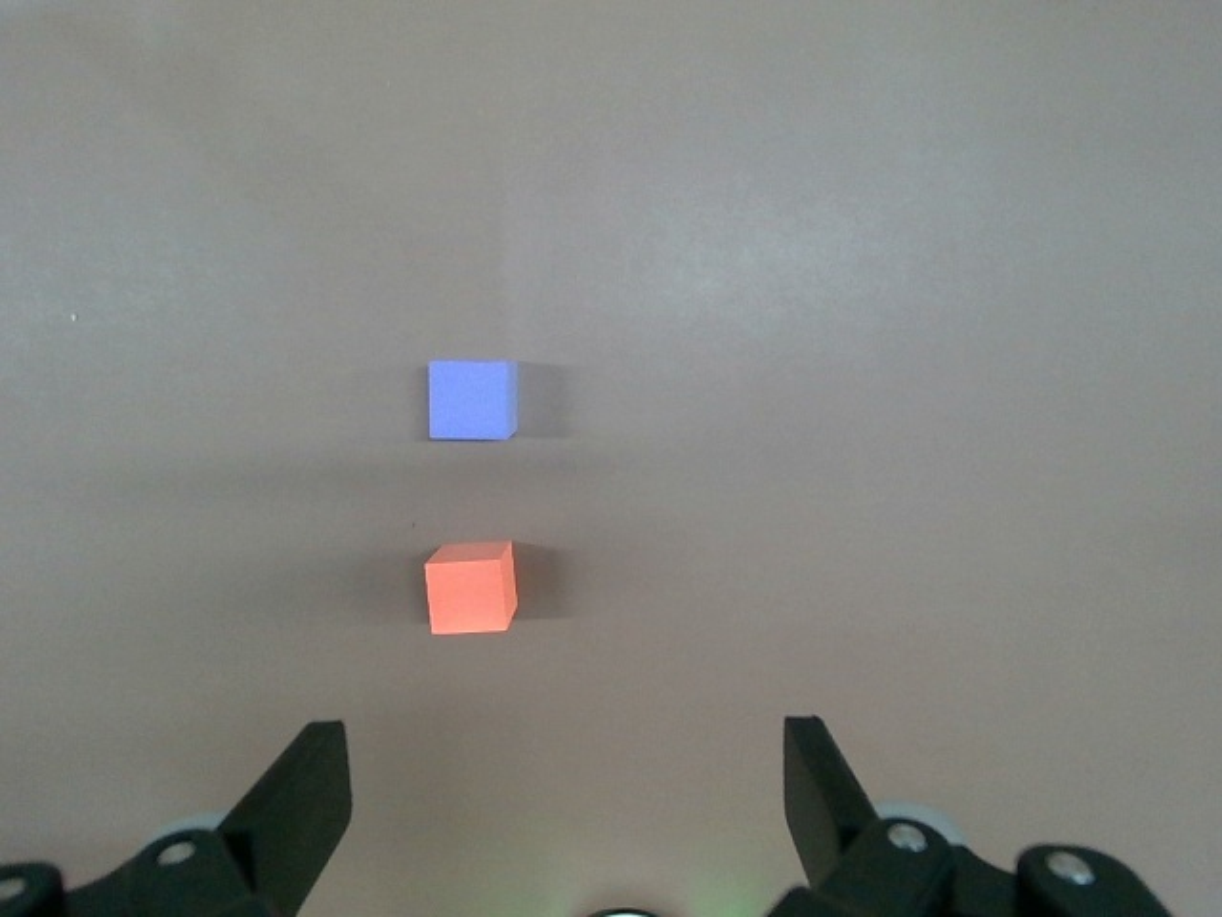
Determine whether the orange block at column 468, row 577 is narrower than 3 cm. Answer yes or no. No
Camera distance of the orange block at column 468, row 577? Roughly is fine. Approx. 60 cm
